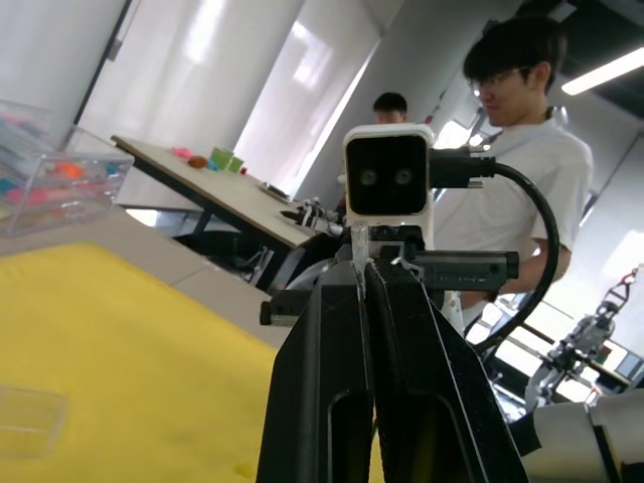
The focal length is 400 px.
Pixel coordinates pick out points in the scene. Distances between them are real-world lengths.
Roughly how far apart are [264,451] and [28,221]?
1.893ft

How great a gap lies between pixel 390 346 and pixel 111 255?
1.944 ft

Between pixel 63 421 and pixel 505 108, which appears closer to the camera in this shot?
pixel 63 421

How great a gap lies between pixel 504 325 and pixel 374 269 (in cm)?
15.4

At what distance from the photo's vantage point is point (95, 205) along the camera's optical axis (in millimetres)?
658

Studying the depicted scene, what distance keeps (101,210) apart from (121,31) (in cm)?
104.0

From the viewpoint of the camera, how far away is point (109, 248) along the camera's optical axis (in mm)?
612

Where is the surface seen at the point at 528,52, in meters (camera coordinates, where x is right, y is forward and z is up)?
(0.500, 0.913, 0.437)

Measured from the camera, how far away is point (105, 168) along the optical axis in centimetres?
62.9

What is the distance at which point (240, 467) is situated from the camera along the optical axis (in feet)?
1.089

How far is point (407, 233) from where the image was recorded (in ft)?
0.607

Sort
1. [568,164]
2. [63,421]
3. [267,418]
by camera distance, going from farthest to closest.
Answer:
[568,164]
[63,421]
[267,418]

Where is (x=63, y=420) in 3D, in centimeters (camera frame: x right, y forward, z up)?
(-18.6, 28.7, -13.4)

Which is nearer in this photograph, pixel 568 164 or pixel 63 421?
pixel 63 421

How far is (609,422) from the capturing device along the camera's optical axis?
29.1 centimetres

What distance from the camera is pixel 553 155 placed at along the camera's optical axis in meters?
0.919

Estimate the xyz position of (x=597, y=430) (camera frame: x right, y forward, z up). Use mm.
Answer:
(214, 292, -146)

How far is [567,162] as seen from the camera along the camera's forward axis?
0.909 m

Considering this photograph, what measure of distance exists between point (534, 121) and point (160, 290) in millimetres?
949

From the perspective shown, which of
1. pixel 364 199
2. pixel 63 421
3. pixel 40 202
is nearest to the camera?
pixel 364 199

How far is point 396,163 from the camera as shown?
196mm

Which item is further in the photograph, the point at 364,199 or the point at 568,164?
the point at 568,164

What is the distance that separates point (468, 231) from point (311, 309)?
96.9cm
